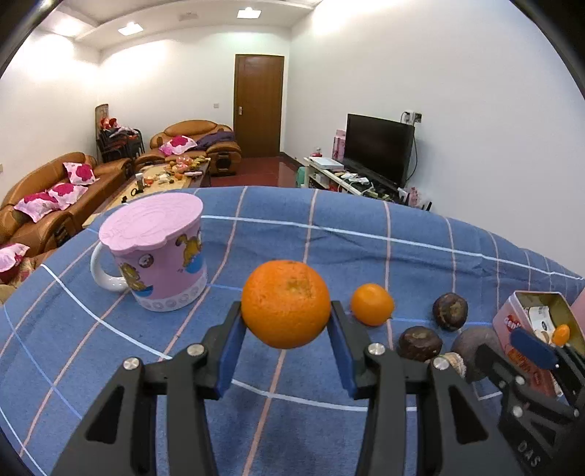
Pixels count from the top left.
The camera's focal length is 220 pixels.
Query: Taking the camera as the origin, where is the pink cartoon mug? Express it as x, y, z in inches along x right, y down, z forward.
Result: -3.8, -0.4, 5.6
